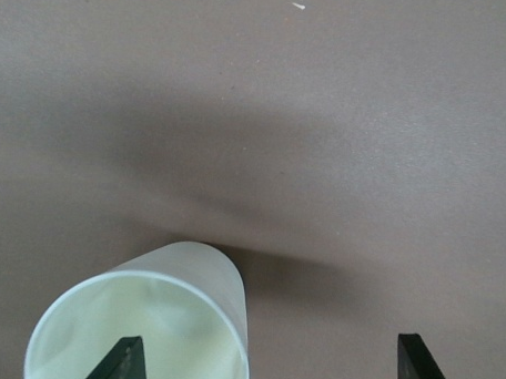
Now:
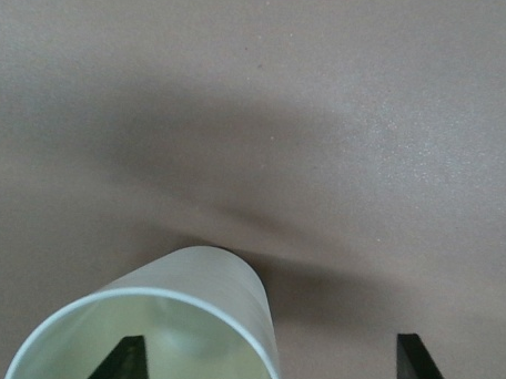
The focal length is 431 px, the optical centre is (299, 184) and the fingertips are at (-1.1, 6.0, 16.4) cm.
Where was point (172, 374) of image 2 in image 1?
[165, 349]
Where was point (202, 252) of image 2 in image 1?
[194, 245]
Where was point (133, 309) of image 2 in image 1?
[132, 291]
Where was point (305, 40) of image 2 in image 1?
[270, 65]
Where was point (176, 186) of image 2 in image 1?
[168, 183]
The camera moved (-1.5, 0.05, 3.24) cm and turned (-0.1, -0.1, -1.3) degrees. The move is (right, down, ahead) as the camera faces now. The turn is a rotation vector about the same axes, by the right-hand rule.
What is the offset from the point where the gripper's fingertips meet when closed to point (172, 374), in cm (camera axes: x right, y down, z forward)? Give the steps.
Same point in image 1: (165, 349)
Lens distortion: small
Corrected for the turn = (165, 349) rotated by (0.1, 0.1, 1.3) degrees = (162, 345)
Parallax in y = 345 - 374 = -29 px
Pixels from centre = 345 - 184 = 161 px
Depth = (focal length * move down - pixels from centre * move ahead) / parallax = (431 * 0.05 - 161 * 3.24) / (-29) = (21.55 - 521.64) / (-29) = -500.09 / (-29) = 17.2 cm
Right of the camera = (x - centre x) * depth / focal length = (172 - 299) * 17.2 / 431 = -5.1 cm
Down from the camera = (y - centre y) * depth / focal length = (374 - 184) * 17.2 / 431 = 7.6 cm
From the fingertips = (right, down, depth) - fingertips = (-5.1, 7.6, 17.2) - (-1.1, 6.0, 16.4) = (-4.0, 1.6, 0.8) cm
Would the fingertips close on that exact spot? maybe
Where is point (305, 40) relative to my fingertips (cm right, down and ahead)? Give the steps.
Same point in image 1: (270, 65)
Lens distortion: small
Corrected for the turn = (270, 65) rotated by (0.1, 0.1, 1.3) degrees = (273, 64)
Parallax in x = 273 - 305 = -32 px
Pixels from centre = 273 - 299 = -26 px
Depth = (focal length * move right - pixels from centre * move ahead) / parallax = (431 * (-1.5) - (-26) * 3.24) / (-32) = (-646.5 - (-84.24)) / (-32) = -562.26 / (-32) = 17.6 cm
Right of the camera = (x - centre x) * depth / focal length = (305 - 299) * 17.6 / 431 = 0.2 cm
Down from the camera = (y - centre y) * depth / focal length = (40 - 184) * 17.6 / 431 = -5.9 cm
From the fingertips = (right, down, depth) - fingertips = (0.2, -5.9, 17.6) - (-1.1, 6.0, 16.4) = (1.3, -11.9, 1.2) cm
Would the fingertips close on that exact spot? no
